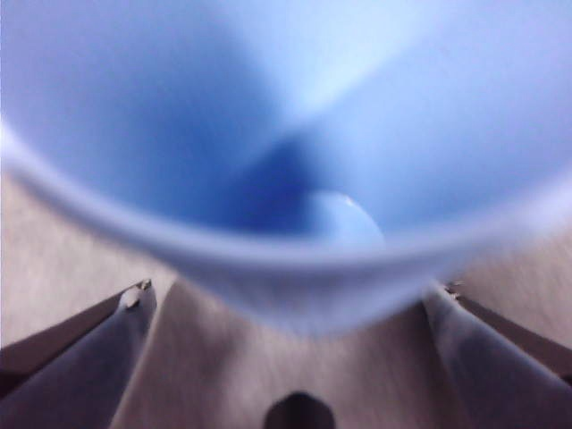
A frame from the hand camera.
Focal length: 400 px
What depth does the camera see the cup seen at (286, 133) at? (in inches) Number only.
4.9
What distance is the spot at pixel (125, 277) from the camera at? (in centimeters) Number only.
14.0
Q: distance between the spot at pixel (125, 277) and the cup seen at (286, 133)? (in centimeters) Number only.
7.5
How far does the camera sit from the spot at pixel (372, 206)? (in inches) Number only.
5.0
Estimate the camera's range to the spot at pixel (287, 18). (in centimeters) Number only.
10.1
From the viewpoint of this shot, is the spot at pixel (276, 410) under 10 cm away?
Yep
